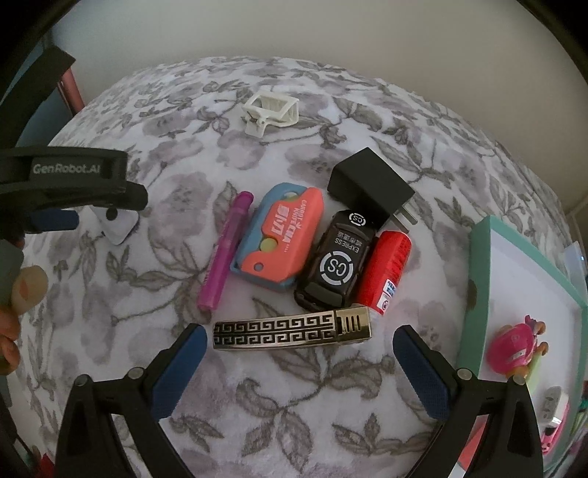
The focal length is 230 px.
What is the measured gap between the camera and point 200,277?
0.138 m

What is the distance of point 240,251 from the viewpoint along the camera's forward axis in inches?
5.08

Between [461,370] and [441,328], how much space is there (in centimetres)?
7.6

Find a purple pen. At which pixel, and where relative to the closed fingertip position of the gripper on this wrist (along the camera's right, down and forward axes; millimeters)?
(225, 253), offset (-44, -40, 1)

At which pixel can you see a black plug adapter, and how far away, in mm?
(371, 187), 139 mm

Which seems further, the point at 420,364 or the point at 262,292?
the point at 262,292

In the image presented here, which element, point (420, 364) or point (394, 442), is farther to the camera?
point (394, 442)

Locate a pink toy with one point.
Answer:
(515, 349)

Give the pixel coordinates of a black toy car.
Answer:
(336, 265)

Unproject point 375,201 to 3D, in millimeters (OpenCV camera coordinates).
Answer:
(50, -37, 136)

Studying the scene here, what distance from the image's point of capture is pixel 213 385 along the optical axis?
11.2 centimetres

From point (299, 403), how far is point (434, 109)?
0.413 metres

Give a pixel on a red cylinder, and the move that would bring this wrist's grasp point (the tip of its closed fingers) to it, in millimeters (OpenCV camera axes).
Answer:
(386, 272), offset (49, -29, -8)

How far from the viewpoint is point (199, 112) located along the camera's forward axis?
20.9 centimetres

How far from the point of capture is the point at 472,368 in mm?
94

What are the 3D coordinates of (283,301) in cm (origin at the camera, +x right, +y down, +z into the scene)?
(-0.9, 2.5, 13.4)

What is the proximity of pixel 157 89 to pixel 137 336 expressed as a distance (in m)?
0.431

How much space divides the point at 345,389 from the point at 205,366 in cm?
8.3

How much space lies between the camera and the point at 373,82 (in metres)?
0.271

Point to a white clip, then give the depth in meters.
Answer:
[270, 110], 0.189 meters

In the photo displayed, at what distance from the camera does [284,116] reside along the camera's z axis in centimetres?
18.9

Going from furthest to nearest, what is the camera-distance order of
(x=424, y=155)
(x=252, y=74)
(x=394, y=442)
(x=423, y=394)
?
(x=252, y=74) → (x=424, y=155) → (x=394, y=442) → (x=423, y=394)

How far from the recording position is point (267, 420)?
0.344 feet
